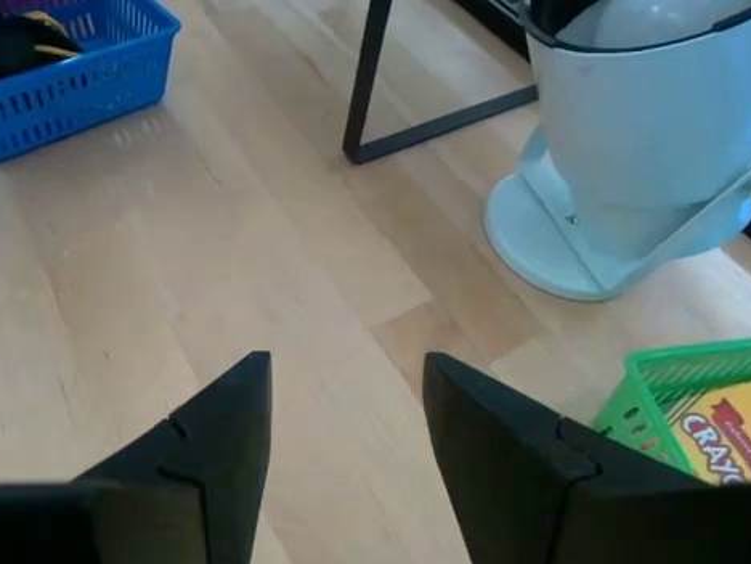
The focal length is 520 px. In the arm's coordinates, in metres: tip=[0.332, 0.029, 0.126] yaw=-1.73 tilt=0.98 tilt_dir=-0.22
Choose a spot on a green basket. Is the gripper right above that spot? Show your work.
Green basket: pixel (673, 371)
Going straight down, the gripper lands at: (301, 519)
Offset right in the image: about 0.168 m
Offset up in the image: about 0.058 m
Image right, in the arm's axes = (cos(yaw), sin(yaw)) = (cos(-1.73), sin(-1.73)) = (-0.159, -0.987)
Image up, in the arm's axes = (-sin(yaw), cos(yaw)) = (0.987, -0.159)
Move = offset right * image right + offset up * image up = 0.168 * (-0.159, -0.987) + 0.058 * (0.987, -0.159) = (0.031, -0.175) m
Goal = tip + move = (0.332, 0.029) + (0.031, -0.175) = (0.363, -0.146) m
Distance to move = sqrt(0.031^2 + (-0.175)^2) = 0.178 m
Lined up (within 0.02 m)? 0.178 >= 0.02, so no
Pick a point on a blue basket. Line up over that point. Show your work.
Blue basket: pixel (24, 111)
Going straight down, the gripper lands at: (301, 519)
Offset right in the image: about -0.167 m
Offset up in the image: about 0.209 m
Image right, in the arm's axes = (cos(yaw), sin(yaw)) = (cos(-1.73), sin(-1.73)) = (-0.159, -0.987)
Image up, in the arm's axes = (-sin(yaw), cos(yaw)) = (0.987, -0.159)
Move = offset right * image right + offset up * image up = -0.167 * (-0.159, -0.987) + 0.209 * (0.987, -0.159) = (0.233, 0.132) m
Goal = tip + move = (0.332, 0.029) + (0.233, 0.132) = (0.565, 0.161) m
Distance to move = sqrt(0.233^2 + 0.132^2) = 0.268 m
Already lined up (within 0.02 m)? 0.268 >= 0.02, so no
